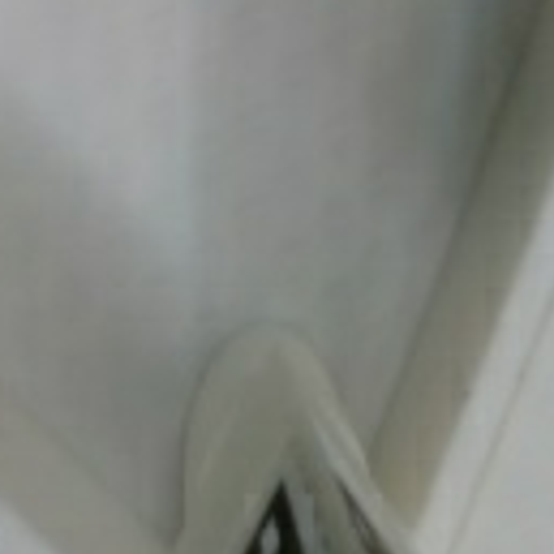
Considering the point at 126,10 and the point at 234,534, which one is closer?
the point at 234,534

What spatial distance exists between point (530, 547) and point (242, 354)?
5.8 centimetres

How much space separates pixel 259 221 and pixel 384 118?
0.092 ft

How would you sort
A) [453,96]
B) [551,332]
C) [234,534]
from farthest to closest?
[453,96]
[551,332]
[234,534]

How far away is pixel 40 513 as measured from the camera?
0.12 meters

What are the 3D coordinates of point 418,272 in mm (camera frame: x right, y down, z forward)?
(30, 0, 145)

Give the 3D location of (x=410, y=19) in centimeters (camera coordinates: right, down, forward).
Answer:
(2.7, -2.9, 14.0)

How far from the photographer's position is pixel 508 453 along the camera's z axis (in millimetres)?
123

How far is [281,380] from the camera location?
110 mm

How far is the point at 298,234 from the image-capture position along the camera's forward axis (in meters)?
0.14

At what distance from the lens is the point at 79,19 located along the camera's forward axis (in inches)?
5.18

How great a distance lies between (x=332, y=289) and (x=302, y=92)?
2.4 cm

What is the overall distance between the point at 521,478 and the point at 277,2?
0.226ft

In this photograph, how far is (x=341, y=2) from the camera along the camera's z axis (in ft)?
0.45

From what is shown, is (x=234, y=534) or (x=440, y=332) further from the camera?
(x=440, y=332)

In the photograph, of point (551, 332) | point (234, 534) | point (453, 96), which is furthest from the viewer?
point (453, 96)

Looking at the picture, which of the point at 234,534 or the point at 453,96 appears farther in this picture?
the point at 453,96

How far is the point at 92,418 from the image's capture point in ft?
0.46

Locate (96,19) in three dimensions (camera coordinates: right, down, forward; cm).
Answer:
(-3.5, -2.8, 13.2)

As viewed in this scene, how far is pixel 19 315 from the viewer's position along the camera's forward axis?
0.443ft

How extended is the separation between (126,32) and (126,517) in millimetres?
56

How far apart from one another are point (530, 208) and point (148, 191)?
0.235ft

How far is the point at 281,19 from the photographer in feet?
0.45
